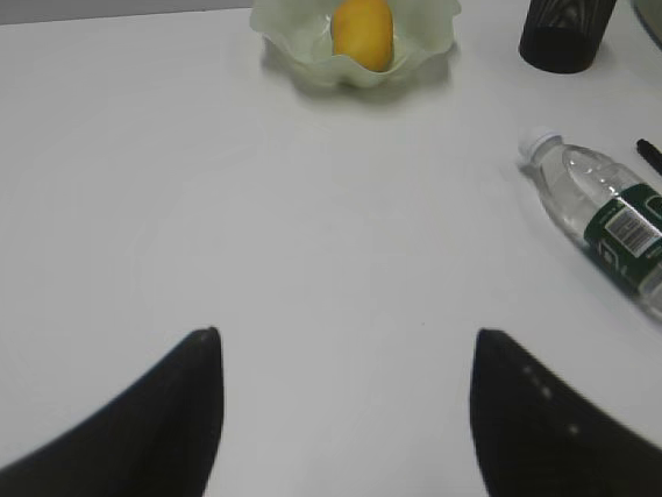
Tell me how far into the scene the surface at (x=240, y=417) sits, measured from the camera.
357 millimeters
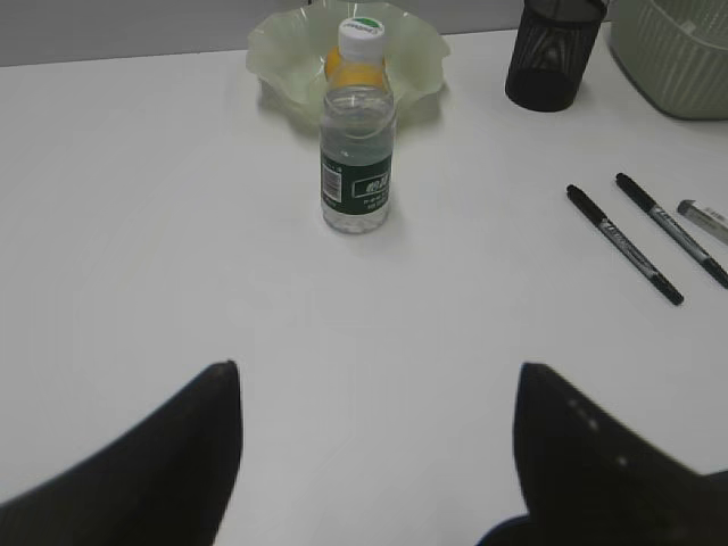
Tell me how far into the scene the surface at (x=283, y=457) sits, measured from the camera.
348 millimeters
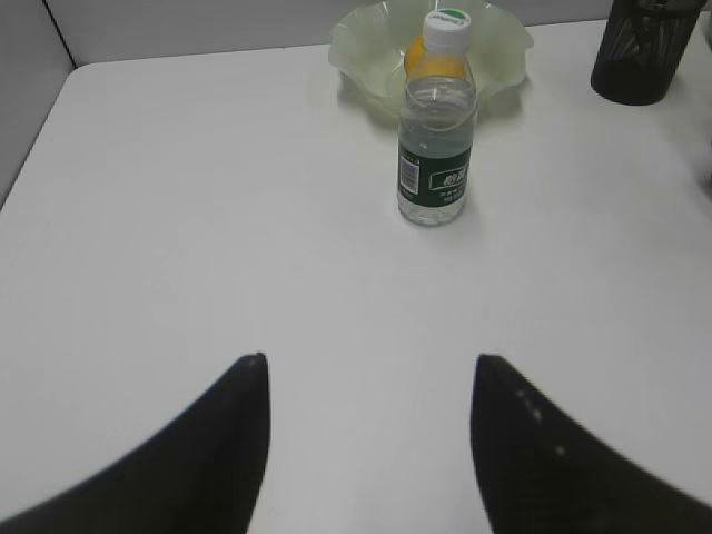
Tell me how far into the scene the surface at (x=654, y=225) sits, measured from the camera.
462 millimeters
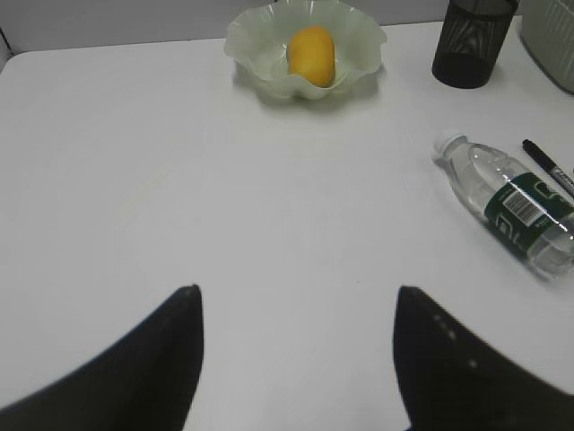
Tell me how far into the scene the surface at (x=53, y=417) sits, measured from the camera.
63 millimeters
